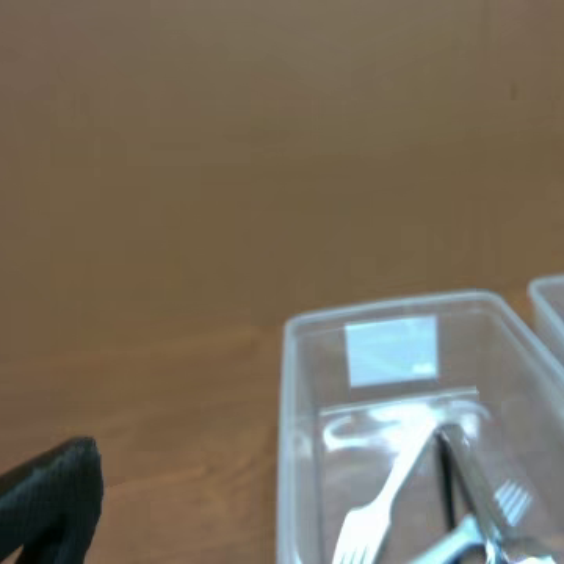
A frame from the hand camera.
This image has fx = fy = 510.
distance from camera to the white fork at pixel x=367, y=522, in cm?

33.2cm

Which way should I jog the tool to line it up with the white fork at pixel x=367, y=522, left or right?

right

Up or down relative to the camera picture to get the arm pointing at the white fork at pixel x=367, y=522?

down

